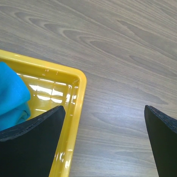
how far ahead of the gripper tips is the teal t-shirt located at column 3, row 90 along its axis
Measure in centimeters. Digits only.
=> 3.0
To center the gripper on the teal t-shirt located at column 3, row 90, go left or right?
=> left
